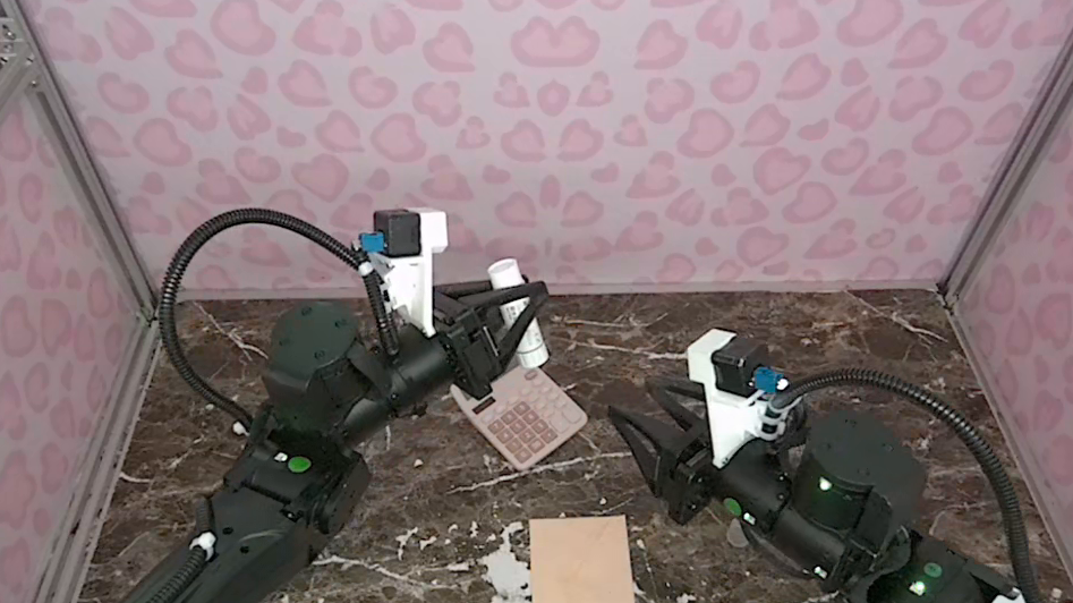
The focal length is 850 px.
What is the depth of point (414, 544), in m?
0.975
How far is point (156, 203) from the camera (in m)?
1.152
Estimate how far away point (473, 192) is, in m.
1.141
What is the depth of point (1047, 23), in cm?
96.8
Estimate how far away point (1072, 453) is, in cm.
103.9
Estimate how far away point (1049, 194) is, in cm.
106.6
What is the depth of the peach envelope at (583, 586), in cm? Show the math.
Edges: (532, 588), (634, 583)
Physical size ≈ 11.2 cm
Apparent size = √((634 − 532)² + (588 − 583)²) = 102 px
Depth = focal length × physical size / apparent size = 850 × 11.2 / 102 = 93.3 cm
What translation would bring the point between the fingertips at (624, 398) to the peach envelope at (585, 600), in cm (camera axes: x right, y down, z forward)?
-1.0, 23.1, 24.0
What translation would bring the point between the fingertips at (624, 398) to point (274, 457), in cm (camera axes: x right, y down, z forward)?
-25.8, 3.7, -9.7
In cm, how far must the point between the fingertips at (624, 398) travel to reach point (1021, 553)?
30.0
